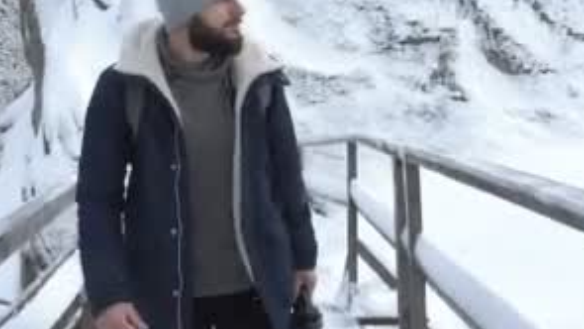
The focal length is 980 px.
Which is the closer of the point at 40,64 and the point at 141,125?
the point at 141,125

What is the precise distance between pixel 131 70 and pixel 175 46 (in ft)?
0.54

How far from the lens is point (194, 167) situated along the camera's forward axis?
2.73m

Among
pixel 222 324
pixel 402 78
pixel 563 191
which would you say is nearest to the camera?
pixel 563 191

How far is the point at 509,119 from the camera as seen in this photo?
48.4 feet

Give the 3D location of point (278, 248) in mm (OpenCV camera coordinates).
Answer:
(-41, 235, 2769)

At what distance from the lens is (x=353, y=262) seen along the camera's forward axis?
24.0 ft

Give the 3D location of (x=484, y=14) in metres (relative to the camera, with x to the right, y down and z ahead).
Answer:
(3.03, -2.38, 15.70)

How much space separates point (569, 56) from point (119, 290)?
14154mm

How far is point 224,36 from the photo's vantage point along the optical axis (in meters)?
2.62

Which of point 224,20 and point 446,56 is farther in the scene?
point 446,56

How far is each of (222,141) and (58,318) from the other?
133cm

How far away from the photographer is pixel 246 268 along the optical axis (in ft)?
9.18

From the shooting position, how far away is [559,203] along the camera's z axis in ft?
7.71

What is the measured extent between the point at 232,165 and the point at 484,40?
13.4m

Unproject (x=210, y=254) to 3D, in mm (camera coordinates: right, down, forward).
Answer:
(-232, 256, 2786)

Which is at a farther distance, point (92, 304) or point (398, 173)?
point (398, 173)

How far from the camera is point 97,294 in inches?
103

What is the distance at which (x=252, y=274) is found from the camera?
279 cm

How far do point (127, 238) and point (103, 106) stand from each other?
0.40m

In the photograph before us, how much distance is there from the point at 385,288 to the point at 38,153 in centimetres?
1239

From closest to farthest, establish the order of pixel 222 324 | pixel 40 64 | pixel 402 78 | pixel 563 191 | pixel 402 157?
pixel 563 191 < pixel 222 324 < pixel 402 157 < pixel 402 78 < pixel 40 64

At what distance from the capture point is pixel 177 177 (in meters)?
2.65
